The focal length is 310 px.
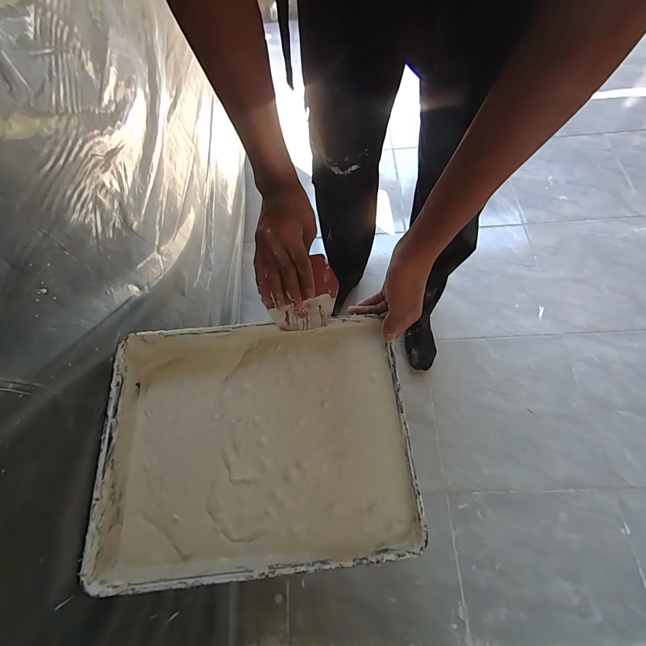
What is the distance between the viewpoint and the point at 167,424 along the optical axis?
0.40 meters

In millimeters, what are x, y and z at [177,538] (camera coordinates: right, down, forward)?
(-166, 246, 354)

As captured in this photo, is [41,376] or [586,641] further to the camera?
[586,641]

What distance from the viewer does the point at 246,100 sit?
338 millimetres

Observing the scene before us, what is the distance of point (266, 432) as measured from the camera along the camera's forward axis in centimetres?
38.8

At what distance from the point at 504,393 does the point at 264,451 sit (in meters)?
0.73

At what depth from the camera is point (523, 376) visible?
0.86 meters

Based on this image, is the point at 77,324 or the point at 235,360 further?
the point at 235,360

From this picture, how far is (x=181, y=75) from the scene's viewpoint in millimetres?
674

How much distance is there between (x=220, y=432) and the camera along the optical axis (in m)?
0.39

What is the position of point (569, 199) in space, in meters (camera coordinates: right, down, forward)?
(0.847, -0.424, 1.064)

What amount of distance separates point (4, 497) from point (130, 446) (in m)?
0.14

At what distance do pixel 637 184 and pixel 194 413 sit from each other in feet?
4.99

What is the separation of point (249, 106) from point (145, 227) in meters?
0.26

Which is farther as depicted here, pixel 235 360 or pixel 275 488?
pixel 235 360

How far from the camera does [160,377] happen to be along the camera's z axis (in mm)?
432

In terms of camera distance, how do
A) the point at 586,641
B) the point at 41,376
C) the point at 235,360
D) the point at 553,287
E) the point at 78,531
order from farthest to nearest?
the point at 553,287 > the point at 586,641 > the point at 235,360 > the point at 78,531 > the point at 41,376

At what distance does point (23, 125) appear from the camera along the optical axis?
0.29 metres

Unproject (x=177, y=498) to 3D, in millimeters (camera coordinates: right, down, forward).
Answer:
(-174, 210, 369)

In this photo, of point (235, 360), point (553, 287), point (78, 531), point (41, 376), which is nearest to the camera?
point (41, 376)

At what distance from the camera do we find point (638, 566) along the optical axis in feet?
2.23

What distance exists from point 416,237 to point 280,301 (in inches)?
7.17

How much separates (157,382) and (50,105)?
33.2cm
